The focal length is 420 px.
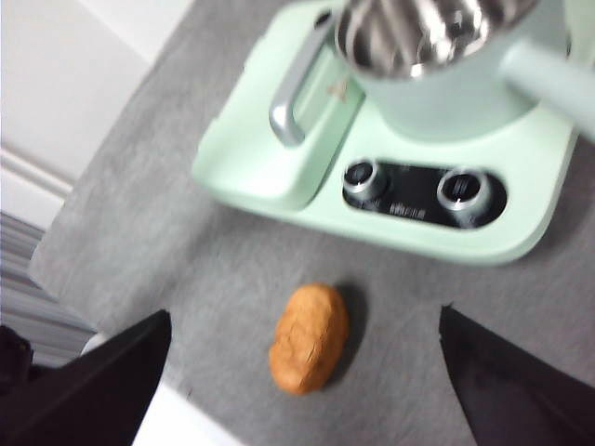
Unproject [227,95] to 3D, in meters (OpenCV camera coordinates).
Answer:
(-0.125, -0.203, 0.673)

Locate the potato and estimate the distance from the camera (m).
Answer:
(310, 338), 0.338 m

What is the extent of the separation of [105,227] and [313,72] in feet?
1.586

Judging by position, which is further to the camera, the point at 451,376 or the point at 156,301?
the point at 156,301

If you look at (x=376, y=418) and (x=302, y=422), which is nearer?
(x=376, y=418)

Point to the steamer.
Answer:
(437, 64)

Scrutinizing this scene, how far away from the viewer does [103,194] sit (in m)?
0.757

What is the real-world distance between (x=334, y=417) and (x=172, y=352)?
0.734ft

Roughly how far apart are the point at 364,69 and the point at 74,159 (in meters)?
1.461

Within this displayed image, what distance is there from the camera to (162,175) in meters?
0.675

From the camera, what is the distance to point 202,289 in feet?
1.650

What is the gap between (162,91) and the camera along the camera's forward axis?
819 mm

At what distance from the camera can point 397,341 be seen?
0.344m

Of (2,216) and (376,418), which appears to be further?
(2,216)

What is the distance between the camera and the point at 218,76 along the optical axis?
2.355 ft

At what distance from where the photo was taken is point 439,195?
0.299 m

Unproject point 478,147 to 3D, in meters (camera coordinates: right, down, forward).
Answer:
(0.130, -0.056, 0.317)

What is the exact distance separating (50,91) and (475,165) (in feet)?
4.847

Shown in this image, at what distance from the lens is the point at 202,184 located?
0.457 m
